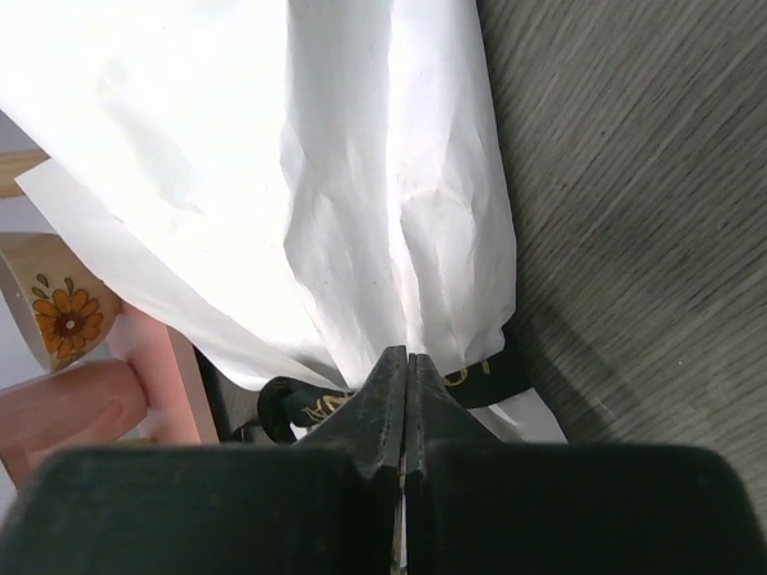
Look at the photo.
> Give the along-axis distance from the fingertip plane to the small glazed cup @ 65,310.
14.7 cm along the approach axis.
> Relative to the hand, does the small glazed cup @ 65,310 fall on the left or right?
Easy: left.
